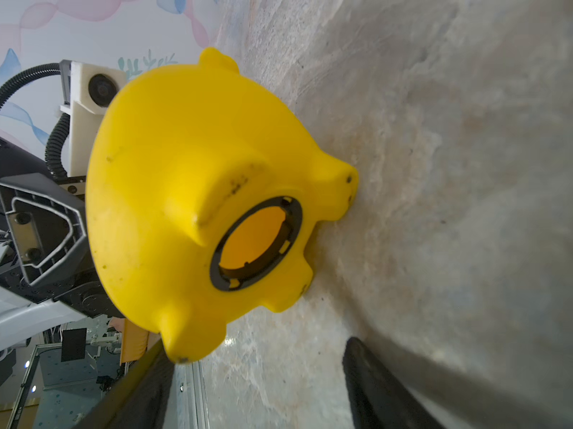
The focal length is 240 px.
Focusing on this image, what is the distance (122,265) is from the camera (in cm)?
7.0

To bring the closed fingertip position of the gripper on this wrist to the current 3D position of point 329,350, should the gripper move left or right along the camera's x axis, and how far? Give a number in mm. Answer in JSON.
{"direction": "right", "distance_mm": 28}

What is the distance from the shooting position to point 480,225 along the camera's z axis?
72 mm

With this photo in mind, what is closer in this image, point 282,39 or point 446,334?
point 446,334

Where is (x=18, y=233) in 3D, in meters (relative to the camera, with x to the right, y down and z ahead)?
(-0.160, 0.011, 0.127)

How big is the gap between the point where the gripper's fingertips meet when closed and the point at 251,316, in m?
0.084

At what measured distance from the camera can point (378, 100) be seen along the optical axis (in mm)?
103

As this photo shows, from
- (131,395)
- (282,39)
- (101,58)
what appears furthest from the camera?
(101,58)

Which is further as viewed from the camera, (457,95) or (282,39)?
(282,39)

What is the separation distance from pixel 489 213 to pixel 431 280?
2.4cm

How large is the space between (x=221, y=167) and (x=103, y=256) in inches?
1.89

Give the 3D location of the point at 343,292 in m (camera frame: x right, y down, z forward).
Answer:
(0.024, 0.031, 0.108)

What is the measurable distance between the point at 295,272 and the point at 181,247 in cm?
5.9

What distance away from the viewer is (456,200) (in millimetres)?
77

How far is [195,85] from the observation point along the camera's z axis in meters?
0.077

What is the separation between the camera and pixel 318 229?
0.125 metres

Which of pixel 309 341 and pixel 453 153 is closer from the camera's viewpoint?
pixel 453 153

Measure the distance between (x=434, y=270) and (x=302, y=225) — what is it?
0.046 metres

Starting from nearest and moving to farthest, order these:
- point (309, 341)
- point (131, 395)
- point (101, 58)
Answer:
point (131, 395)
point (309, 341)
point (101, 58)

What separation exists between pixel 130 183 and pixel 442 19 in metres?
0.112

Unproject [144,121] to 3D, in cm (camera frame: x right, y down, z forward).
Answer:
(-4.5, -2.7, 7.2)

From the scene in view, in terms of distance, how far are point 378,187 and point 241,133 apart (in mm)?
57

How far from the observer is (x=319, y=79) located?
0.446 feet

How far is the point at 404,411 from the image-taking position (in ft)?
0.207

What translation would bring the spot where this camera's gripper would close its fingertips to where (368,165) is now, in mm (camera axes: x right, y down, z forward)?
(43, -70, 9)

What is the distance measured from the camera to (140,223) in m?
0.068

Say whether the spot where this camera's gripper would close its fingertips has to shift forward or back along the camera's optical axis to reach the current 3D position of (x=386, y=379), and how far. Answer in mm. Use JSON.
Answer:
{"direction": "back", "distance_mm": 21}
